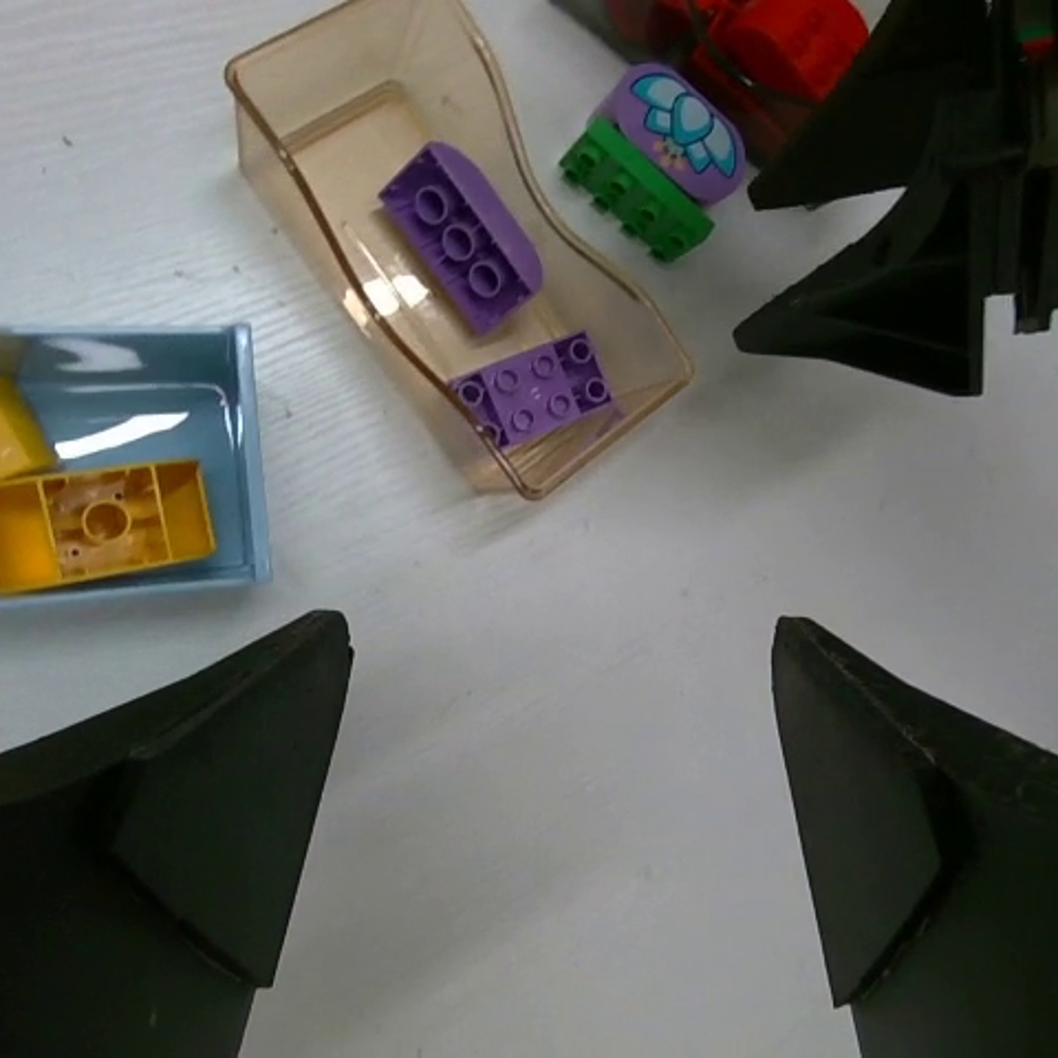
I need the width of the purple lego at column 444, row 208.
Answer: I'd estimate 3.7 cm.
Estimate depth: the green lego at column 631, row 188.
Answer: Approximately 34.6 cm.
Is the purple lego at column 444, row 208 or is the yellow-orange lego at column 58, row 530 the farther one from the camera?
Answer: The purple lego sits farther back.
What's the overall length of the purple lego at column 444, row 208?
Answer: 6.4 cm or so.
